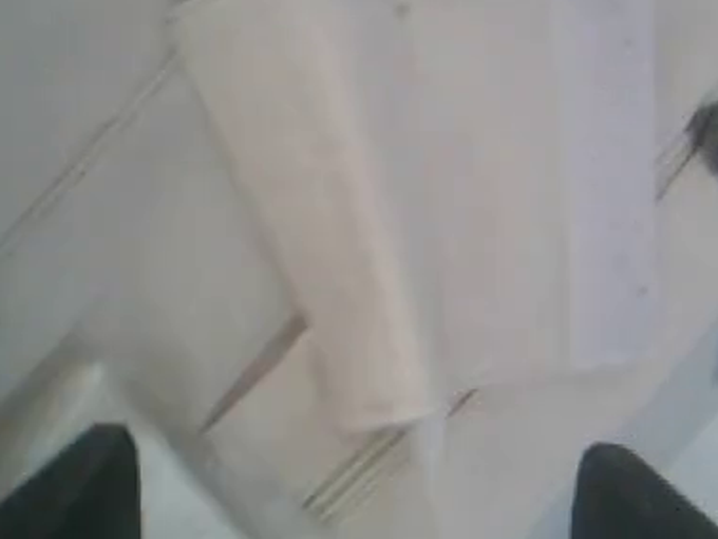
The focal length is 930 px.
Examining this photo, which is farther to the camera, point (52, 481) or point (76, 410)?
point (76, 410)

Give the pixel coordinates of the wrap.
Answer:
(420, 166)

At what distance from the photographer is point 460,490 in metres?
0.226

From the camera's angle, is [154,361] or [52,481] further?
[154,361]

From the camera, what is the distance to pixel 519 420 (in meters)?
0.226

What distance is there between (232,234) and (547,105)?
3.16 inches

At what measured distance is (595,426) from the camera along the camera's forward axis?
227 mm

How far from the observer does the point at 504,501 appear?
0.226 m

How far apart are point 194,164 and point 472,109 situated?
0.065 m

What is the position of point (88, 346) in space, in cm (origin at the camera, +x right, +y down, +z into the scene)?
(-6.2, 1.8, 21.7)

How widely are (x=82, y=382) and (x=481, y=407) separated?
93 mm

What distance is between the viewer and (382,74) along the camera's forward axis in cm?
20.1

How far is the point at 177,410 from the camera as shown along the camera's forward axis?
0.224m

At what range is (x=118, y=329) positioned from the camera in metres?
0.219

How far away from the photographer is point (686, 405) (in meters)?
0.295

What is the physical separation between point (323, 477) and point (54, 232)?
85mm

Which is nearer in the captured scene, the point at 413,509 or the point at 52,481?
the point at 52,481

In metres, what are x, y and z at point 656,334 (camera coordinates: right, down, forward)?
(0.072, 0.016, 0.228)
